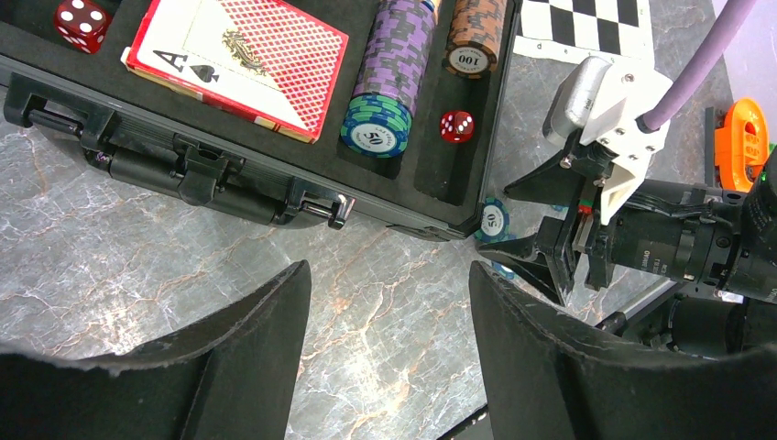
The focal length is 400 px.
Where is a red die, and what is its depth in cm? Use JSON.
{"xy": [457, 124], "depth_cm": 27.0}
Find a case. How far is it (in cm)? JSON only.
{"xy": [169, 144], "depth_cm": 19.6}
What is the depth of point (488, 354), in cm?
11.8
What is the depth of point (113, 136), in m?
0.197
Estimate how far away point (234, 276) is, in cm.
25.4
